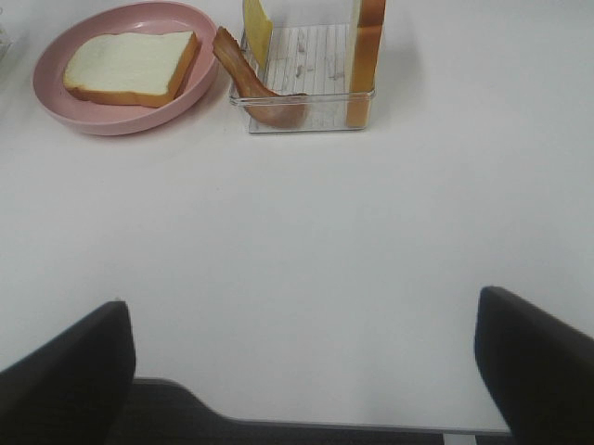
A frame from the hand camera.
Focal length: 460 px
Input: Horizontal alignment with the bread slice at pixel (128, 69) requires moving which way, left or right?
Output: left
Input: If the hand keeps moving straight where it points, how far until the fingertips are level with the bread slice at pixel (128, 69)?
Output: ~0.411 meters
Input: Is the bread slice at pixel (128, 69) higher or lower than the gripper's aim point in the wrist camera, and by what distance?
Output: 0.031 meters up
